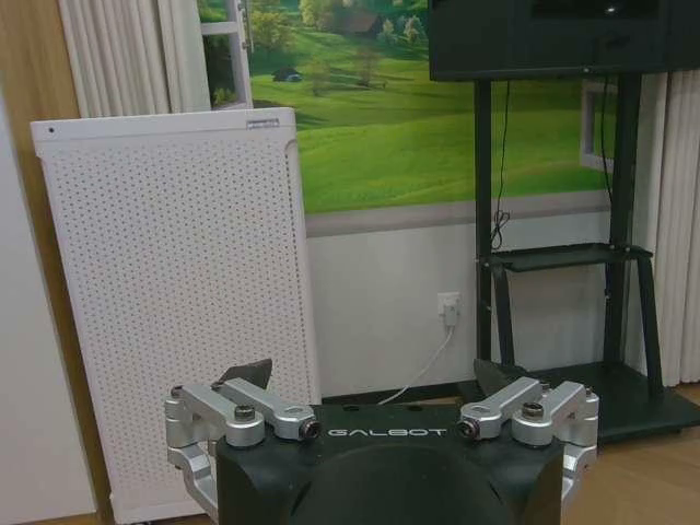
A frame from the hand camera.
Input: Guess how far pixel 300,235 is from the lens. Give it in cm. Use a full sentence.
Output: The photo places pixel 300,235 at a depth of 101 centimeters.
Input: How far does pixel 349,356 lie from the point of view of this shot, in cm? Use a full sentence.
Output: Looking through the camera, pixel 349,356 is about 167 centimeters away.
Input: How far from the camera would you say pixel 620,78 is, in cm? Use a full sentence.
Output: Pixel 620,78 appears at a camera distance of 144 centimeters.
